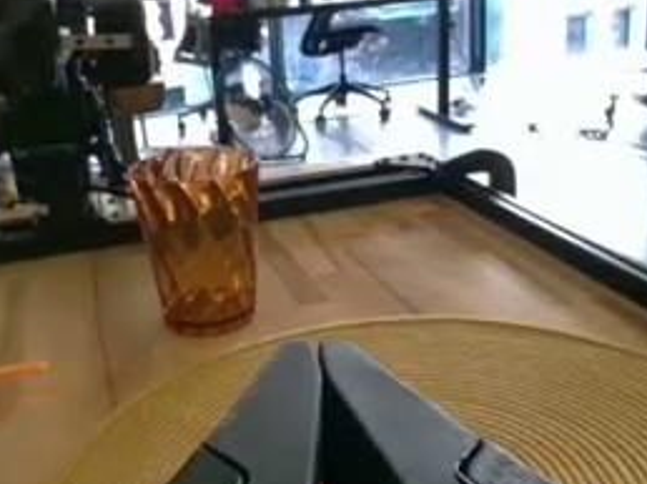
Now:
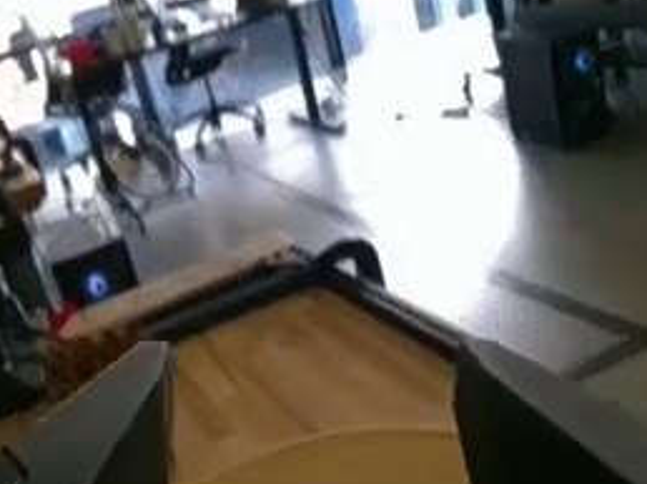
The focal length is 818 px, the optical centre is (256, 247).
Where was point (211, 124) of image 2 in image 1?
[337, 100]
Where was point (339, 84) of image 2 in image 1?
[476, 86]
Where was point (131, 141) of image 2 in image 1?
[255, 95]
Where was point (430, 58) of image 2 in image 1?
[575, 77]
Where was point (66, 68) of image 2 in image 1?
[206, 12]
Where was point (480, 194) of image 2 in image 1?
[605, 218]
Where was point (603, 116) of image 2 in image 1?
out of view
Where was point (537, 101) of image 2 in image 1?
out of view
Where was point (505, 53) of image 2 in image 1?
out of view
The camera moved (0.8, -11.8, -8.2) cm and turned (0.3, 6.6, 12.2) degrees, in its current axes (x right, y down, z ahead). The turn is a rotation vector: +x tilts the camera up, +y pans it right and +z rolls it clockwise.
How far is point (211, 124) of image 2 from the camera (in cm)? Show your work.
Same point in image 1: (337, 100)
Lens distortion: small
Without the rotation = (337, 100) rotated by (-0.3, -6.6, -12.2) degrees = (211, 101)
Disparity in y = 101 - 124 = -23 px
Pixels from centre = 101 - 247 = -146 px
Depth = (focal length * move down - pixels from centre * move ahead) / disparity = (818 * (-11.8) - (-146) * (-8.2)) / (-23) = (-9652.4 - 1197.2) / (-23) = -10849.6 / (-23) = 471.7 cm
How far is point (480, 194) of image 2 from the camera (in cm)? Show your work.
Same point in image 1: (605, 218)
Lens distortion: small
Without the rotation = (605, 218) rotated by (-0.3, -6.6, -12.2) degrees = (486, 163)
Disparity in y = 163 - 194 = -31 px
Pixels from centre = 163 - 247 = -84 px
Depth = (focal length * move down - pixels from centre * move ahead) / disparity = (818 * (-11.8) - (-84) * (-8.2)) / (-31) = (-9652.4 - 688.8) / (-31) = -10341.2 / (-31) = 333.6 cm
